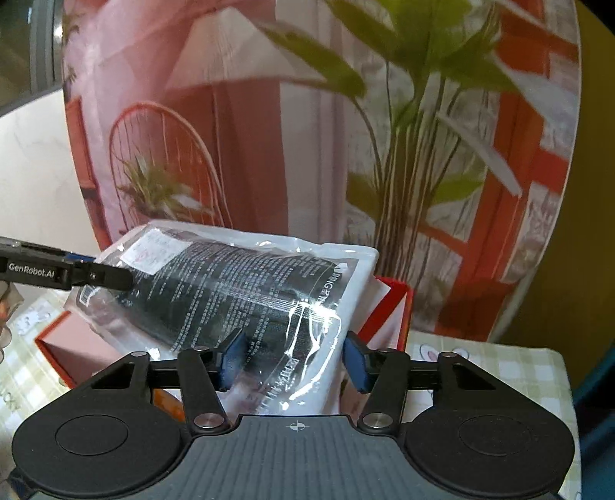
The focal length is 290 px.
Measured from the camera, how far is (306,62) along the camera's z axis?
299 mm

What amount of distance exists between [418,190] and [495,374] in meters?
0.271

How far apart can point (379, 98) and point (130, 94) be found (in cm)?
49.1

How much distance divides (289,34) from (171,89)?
23.4 cm

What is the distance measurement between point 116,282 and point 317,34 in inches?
13.91

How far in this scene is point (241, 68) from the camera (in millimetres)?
328

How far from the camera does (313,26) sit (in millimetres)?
264

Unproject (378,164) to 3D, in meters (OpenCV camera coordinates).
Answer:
(0.110, -0.140, 0.357)

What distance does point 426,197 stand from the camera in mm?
352

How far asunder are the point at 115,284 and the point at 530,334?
1.844 ft

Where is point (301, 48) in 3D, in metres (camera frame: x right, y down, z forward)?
(0.007, -0.281, 0.288)

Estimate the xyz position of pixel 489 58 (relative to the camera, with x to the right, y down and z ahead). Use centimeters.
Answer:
(21.8, -23.7, 20.2)

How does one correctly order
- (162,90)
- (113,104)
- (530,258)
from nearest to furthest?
(530,258), (162,90), (113,104)

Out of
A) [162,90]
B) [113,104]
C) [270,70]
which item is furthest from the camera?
[113,104]

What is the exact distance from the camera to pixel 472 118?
0.847 ft

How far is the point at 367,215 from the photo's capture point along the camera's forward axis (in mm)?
415

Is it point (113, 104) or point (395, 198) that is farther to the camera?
point (113, 104)

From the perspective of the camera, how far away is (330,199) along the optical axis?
0.421 m

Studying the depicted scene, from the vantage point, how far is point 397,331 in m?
0.224

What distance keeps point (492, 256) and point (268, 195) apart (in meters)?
0.350

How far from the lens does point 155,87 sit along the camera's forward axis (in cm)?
40.3

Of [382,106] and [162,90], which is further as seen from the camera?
[162,90]

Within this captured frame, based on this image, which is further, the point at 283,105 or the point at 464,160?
the point at 283,105
